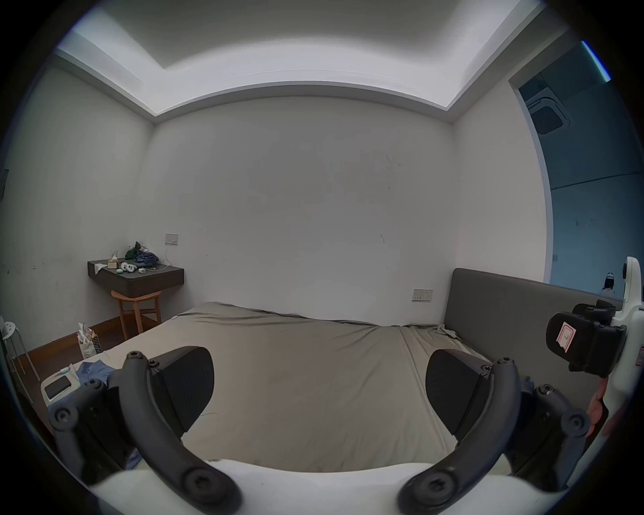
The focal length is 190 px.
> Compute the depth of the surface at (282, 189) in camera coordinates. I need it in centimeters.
That's 132.3 cm.
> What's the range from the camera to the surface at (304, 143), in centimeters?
That's 129.7 cm.
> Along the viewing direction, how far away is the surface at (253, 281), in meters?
Maybe 1.369 m.
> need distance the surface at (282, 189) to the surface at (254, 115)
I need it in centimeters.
Estimated: 79.3 cm.
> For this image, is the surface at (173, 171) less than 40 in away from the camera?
No
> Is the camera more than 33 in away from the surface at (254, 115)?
Yes
